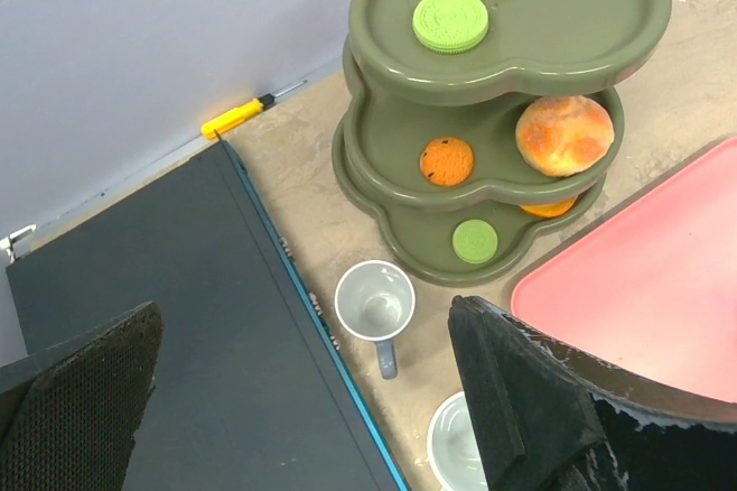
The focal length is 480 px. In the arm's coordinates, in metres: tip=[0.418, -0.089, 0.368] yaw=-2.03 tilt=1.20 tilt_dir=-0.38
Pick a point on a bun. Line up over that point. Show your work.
Bun: pixel (563, 126)
Spot straight below the gripper: (393, 374)
Offset right in the image ≈ 0.138 m
Offset up in the image ≈ 0.159 m
Image right, in the arm's axes = (cos(yaw), sin(yaw)) = (cos(-2.03), sin(-2.03)) = (-0.443, -0.896)
Image up, in the arm's axes = (-sin(yaw), cos(yaw)) = (0.896, -0.443)
Move = offset right × image right + offset up × image up = 0.138 × (-0.443, -0.896) + 0.159 × (0.896, -0.443) = (0.081, -0.194) m
New position = tip + move = (0.418, -0.089) + (0.081, -0.194) = (0.499, -0.283) m
Length of the move = √(0.081² + (-0.194)²) = 0.210 m
Lined up before the move (within 0.02 m)? 0.210 ≥ 0.02, so no
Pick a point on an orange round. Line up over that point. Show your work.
Orange round: pixel (448, 154)
Spot straight below the gripper: (393, 374)
Offset right in the image ≈ 0.058 m
Offset up in the image ≈ 0.159 m
Image right, in the arm's axes = (cos(yaw), sin(yaw)) = (cos(-2.03), sin(-2.03)) = (-0.443, -0.896)
Image up, in the arm's axes = (-sin(yaw), cos(yaw)) = (0.896, -0.443)
Move = offset right × image right + offset up × image up = 0.058 × (-0.443, -0.896) + 0.159 × (0.896, -0.443) = (0.117, -0.122) m
New position = tip + move = (0.418, -0.089) + (0.117, -0.122) = (0.535, -0.211) m
Length of the move = √(0.117² + (-0.122)²) = 0.169 m
Lined up before the move (within 0.02 m)? 0.169 ≥ 0.02, so no
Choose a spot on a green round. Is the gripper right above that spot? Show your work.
Green round: pixel (451, 17)
Spot straight below the gripper: (393, 374)
Offset right in the image ≈ 0.059 m
Offset up in the image ≈ 0.187 m
Image right, in the arm's axes = (cos(yaw), sin(yaw)) = (cos(-2.03), sin(-2.03)) = (-0.443, -0.896)
Image up, in the arm's axes = (-sin(yaw), cos(yaw)) = (0.896, -0.443)
Move = offset right × image right + offset up × image up = 0.059 × (-0.443, -0.896) + 0.187 × (0.896, -0.443) = (0.141, -0.136) m
New position = tip + move = (0.418, -0.089) + (0.141, -0.136) = (0.559, -0.225) m
Length of the move = √(0.141² + (-0.136)²) = 0.196 m
Lined up (within 0.02 m)? 0.196 ≥ 0.02, so no
